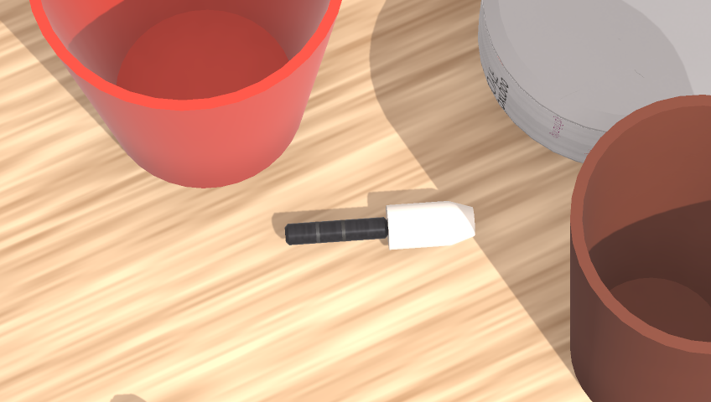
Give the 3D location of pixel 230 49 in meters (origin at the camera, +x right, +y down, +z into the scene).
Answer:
(-0.038, -0.046, 0.677)

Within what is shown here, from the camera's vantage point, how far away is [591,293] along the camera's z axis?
1.792 ft

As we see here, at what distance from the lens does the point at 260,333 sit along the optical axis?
649mm

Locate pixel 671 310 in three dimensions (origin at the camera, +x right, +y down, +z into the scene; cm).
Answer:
(9.1, 3.2, 64.8)

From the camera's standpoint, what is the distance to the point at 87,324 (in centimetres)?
65.0

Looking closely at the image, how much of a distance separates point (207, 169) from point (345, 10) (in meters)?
0.077

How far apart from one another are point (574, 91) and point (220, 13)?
0.377 feet

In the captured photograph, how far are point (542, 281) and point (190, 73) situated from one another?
12.3cm

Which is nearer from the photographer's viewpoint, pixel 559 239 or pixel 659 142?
pixel 659 142

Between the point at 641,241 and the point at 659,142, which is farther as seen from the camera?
the point at 641,241

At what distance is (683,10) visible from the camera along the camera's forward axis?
2.126ft

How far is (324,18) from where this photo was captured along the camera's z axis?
587mm

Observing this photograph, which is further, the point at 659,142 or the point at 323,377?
the point at 323,377

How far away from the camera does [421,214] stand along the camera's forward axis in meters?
0.648

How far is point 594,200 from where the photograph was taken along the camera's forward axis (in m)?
0.572

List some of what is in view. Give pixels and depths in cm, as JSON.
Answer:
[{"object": "cup", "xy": [192, 69], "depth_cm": 67.4}]

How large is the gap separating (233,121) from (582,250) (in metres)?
0.107

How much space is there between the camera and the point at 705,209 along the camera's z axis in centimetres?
60.8
